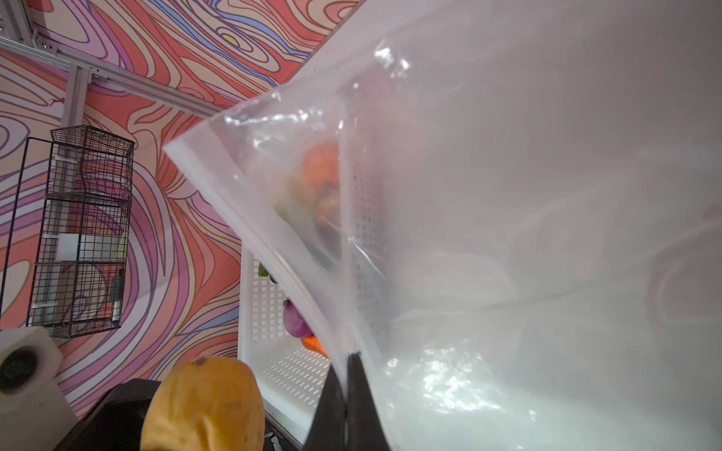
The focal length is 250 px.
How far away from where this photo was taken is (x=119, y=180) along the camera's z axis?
22.63 inches

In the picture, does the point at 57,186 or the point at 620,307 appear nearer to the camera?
the point at 620,307

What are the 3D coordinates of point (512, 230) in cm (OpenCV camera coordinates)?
(15.6, 0.5, 23.6)

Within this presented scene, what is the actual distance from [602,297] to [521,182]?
103 mm

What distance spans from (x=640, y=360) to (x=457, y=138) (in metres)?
0.224

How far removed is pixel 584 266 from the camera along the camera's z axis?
19.8 cm

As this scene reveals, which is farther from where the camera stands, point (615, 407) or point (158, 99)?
point (158, 99)

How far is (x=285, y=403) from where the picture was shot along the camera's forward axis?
0.316 m

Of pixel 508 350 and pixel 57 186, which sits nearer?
pixel 508 350

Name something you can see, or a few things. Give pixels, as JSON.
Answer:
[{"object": "clear zip-top bag", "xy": [508, 234]}, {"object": "onion", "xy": [294, 322]}, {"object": "yellow-orange potato", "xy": [204, 406]}]

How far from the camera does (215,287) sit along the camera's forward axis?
73.1cm

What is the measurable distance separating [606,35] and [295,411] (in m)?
0.447

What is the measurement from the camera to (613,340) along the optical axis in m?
0.183

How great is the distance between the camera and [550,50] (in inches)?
8.96

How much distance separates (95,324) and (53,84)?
509 millimetres

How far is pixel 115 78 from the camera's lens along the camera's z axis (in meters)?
0.621

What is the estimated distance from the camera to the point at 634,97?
0.187 metres

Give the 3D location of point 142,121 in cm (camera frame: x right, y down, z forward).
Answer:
(-53.8, -25.5, 66.5)
